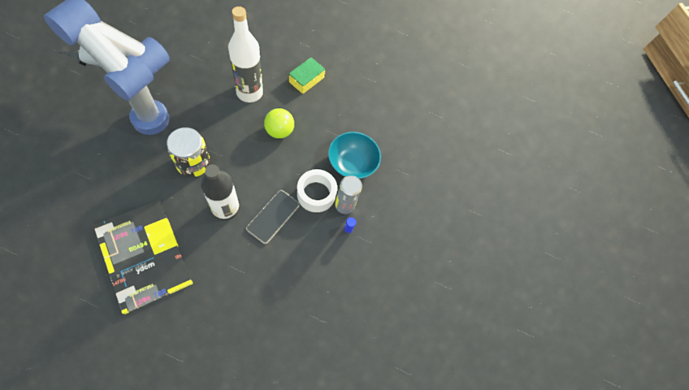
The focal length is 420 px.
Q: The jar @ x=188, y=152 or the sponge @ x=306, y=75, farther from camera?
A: The sponge.
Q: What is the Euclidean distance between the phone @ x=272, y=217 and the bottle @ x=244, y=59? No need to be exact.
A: Approximately 41 cm.
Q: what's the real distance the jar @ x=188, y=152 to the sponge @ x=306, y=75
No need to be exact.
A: Approximately 43 cm.
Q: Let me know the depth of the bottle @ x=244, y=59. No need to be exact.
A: Approximately 108 cm.
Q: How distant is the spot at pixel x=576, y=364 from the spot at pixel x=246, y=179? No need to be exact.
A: Approximately 97 cm.
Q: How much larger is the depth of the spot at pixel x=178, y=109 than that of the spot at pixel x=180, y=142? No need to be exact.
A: Approximately 17 cm.
